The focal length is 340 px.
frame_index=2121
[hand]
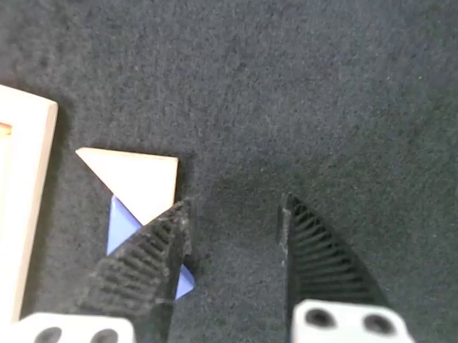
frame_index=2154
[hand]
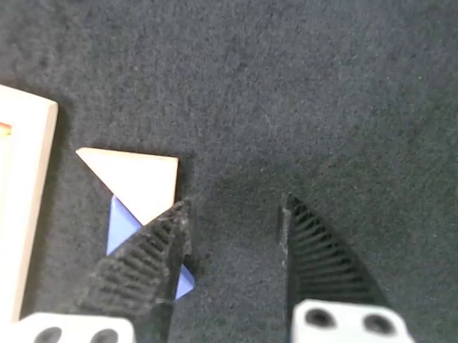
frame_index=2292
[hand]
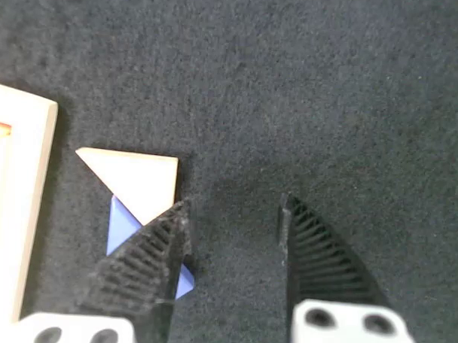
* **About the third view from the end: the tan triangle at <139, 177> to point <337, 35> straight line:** 3 in
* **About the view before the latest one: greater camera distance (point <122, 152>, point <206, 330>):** point <206, 330>
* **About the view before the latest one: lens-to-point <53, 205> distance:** 5 in
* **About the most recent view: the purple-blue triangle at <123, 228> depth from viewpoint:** 5 in
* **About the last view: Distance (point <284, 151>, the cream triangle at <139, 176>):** 2 in
